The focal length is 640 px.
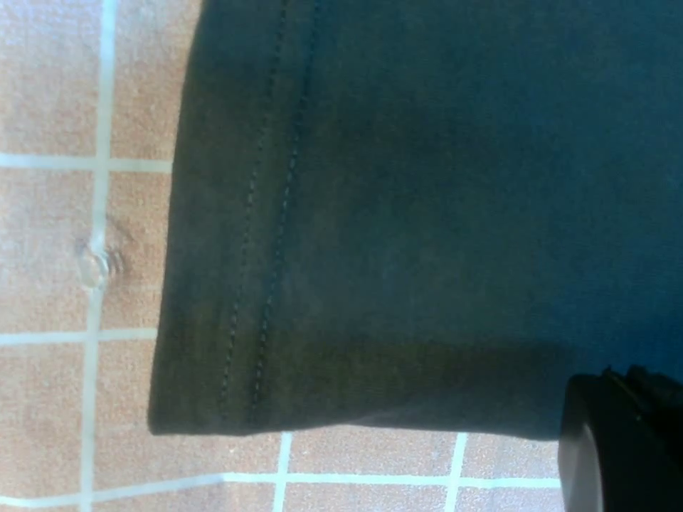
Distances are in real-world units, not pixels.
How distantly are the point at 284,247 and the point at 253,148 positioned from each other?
0.020 metres

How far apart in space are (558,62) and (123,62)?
0.294ft

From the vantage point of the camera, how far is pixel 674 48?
12.5 centimetres

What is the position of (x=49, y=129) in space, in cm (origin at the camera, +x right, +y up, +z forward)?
(-6.2, 2.7, 14.2)

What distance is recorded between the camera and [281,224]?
0.127 meters

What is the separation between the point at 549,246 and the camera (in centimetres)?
13.0

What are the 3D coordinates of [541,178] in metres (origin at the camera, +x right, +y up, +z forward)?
(0.040, 0.016, 0.128)

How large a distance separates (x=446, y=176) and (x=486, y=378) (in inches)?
1.68

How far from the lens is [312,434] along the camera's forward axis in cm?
16.3

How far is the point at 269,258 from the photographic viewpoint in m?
0.128

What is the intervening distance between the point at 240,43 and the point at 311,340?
0.196 feet

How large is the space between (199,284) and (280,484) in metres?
0.067

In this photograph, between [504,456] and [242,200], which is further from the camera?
[504,456]

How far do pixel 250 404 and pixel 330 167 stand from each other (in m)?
0.051

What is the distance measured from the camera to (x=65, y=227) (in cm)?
14.7

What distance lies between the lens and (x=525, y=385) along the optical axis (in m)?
0.133

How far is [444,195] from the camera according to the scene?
12.9 cm

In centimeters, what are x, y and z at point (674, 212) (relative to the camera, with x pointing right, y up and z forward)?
(6.8, 0.9, 12.9)

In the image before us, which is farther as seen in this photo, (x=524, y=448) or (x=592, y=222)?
(x=524, y=448)

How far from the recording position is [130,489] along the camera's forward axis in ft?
0.543
